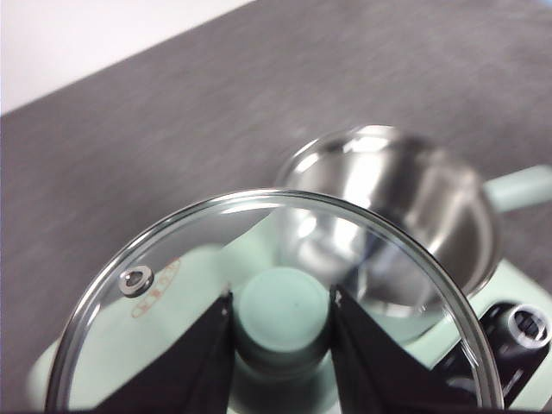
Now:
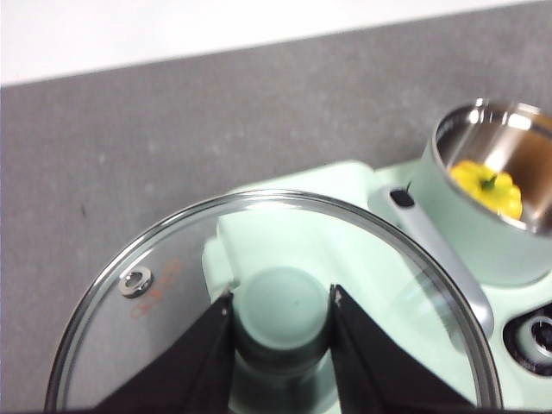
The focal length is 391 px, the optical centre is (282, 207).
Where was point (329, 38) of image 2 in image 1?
[156, 47]
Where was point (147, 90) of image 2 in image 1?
out of view
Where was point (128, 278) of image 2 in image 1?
moved
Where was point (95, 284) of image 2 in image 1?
moved
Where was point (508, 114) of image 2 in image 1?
[357, 140]
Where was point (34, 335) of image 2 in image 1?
out of view
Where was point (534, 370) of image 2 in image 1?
out of view
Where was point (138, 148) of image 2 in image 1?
out of view
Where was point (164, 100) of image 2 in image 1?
out of view
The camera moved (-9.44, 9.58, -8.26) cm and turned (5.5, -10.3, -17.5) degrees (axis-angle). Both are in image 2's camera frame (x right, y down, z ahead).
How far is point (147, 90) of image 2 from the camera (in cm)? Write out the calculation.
In image 1: out of view, so can't triangulate
Depth by eye ≈ 60.1 cm
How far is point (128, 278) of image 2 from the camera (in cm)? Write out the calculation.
In image 1: it moved, so can't triangulate
Depth by eye ≈ 16.1 cm
